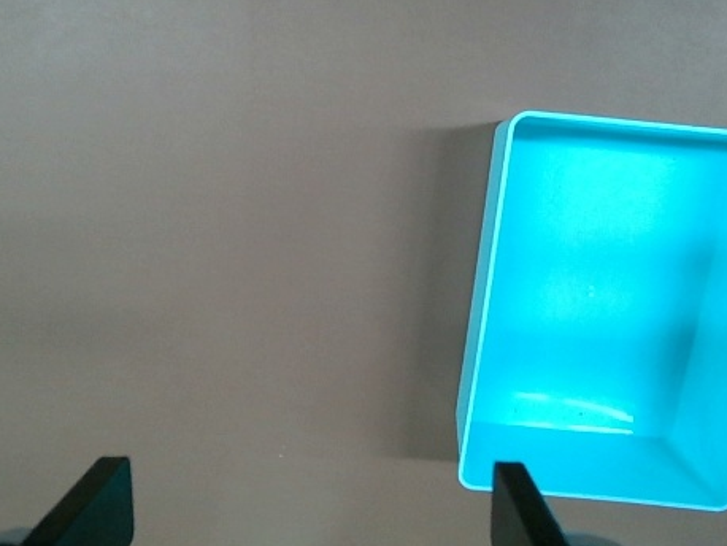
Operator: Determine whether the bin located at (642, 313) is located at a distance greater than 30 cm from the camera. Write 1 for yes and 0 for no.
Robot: 1
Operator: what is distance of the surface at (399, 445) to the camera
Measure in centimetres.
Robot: 63.7 cm
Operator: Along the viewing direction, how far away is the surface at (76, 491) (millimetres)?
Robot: 131 mm
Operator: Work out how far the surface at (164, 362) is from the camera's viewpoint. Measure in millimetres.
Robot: 617 mm
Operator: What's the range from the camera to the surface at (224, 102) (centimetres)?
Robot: 54.5 cm
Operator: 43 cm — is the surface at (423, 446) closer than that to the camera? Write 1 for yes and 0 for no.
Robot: 0
